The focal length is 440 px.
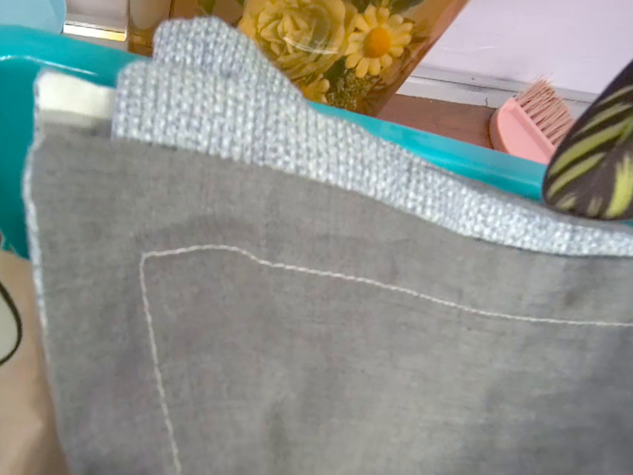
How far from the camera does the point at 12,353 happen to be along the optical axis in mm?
129

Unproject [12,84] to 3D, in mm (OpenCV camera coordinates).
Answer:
(-104, -50, 140)

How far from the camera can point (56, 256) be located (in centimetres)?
8.1

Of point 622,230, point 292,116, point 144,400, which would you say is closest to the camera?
point 144,400

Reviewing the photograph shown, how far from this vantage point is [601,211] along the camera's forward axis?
0.178 meters

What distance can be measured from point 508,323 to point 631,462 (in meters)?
0.049

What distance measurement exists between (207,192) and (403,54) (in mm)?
148

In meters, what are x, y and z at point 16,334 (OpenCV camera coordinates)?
(-0.105, 0.031, 0.133)

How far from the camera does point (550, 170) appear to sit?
0.183 m

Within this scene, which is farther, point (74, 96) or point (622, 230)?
point (622, 230)

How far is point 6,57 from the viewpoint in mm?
136

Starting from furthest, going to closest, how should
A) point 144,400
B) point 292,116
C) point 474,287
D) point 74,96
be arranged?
1. point 474,287
2. point 292,116
3. point 74,96
4. point 144,400

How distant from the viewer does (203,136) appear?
11.2 centimetres

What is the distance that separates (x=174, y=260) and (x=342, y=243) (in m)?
0.050

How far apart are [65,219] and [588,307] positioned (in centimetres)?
16.4

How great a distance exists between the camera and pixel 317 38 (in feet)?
0.700

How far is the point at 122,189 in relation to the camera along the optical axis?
95 millimetres

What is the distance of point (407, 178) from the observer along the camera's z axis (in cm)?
14.5

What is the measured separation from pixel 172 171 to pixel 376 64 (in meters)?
0.145

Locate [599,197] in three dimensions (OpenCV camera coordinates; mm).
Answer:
(90, -10, 177)

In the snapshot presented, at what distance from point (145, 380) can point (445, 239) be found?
0.102 m

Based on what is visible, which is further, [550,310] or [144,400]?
[550,310]
